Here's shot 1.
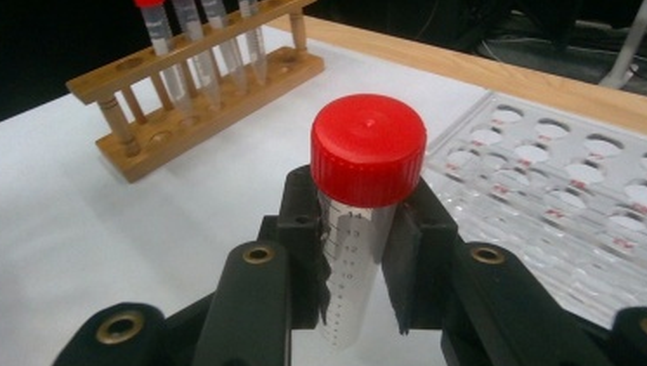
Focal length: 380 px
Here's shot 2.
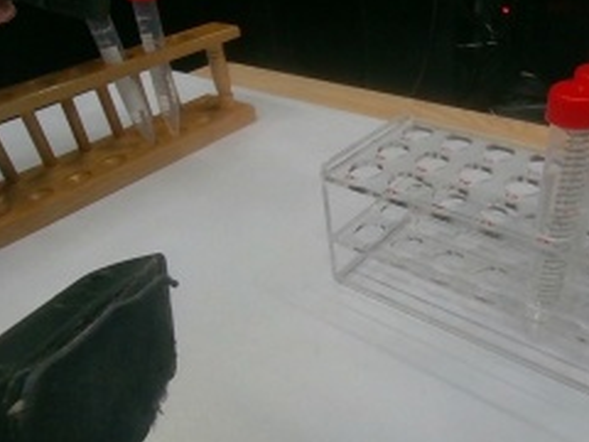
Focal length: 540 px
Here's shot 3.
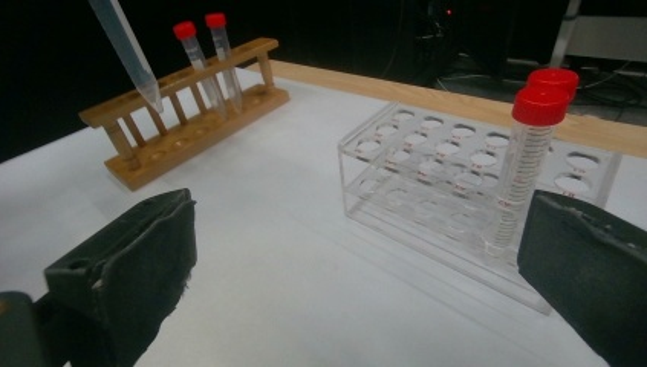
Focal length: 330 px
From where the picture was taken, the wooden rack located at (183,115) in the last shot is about 420 millimeters away.
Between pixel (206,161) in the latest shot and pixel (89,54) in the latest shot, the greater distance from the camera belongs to pixel (89,54) in the latest shot.
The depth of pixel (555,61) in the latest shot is 1365 millimeters.
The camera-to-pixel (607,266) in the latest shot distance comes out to 65 millimeters.
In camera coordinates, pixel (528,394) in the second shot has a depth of 219 millimeters.
